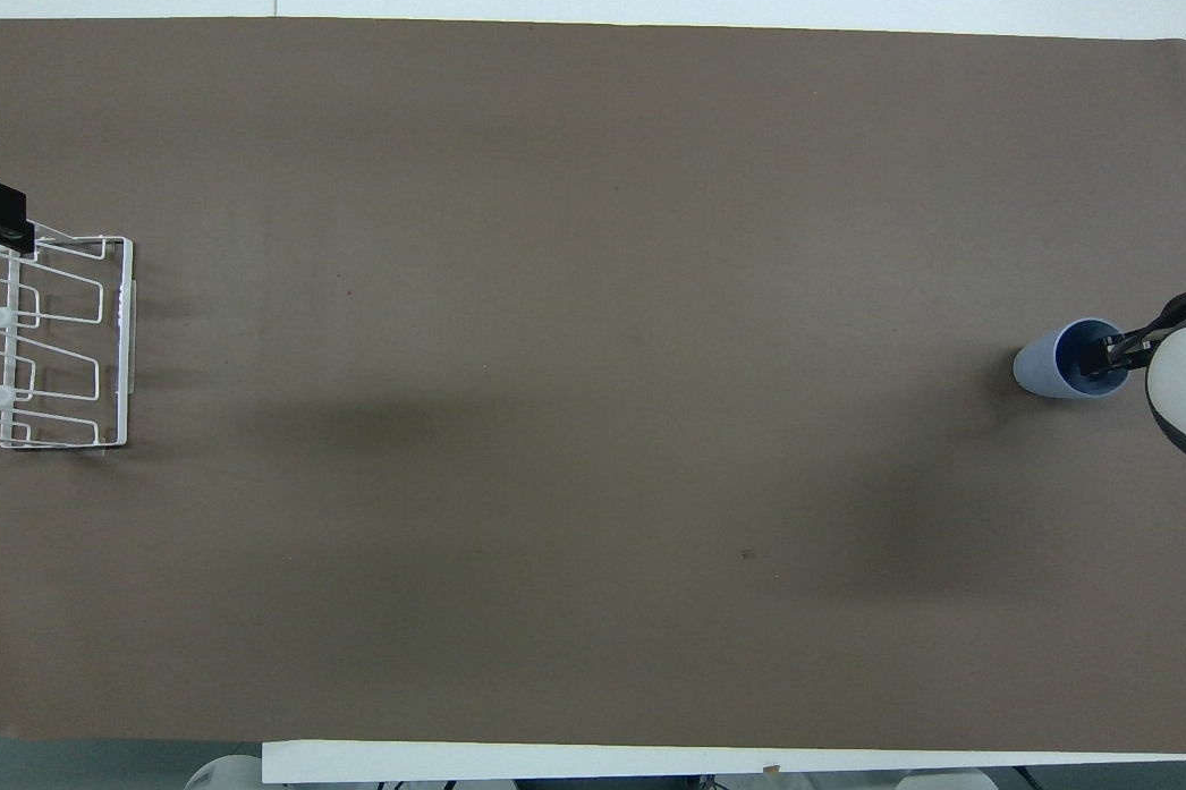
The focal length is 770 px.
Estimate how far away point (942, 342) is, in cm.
85.3
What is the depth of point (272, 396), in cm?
84.1
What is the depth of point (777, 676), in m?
0.821
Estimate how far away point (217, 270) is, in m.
0.854
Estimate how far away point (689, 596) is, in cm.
83.5
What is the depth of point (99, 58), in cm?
88.2
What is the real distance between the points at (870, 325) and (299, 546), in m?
0.668
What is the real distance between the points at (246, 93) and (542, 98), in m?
0.335
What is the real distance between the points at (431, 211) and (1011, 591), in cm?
76.5
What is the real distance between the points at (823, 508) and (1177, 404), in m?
0.382
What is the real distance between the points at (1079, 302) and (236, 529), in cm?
95.8
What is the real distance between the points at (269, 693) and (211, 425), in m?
0.291
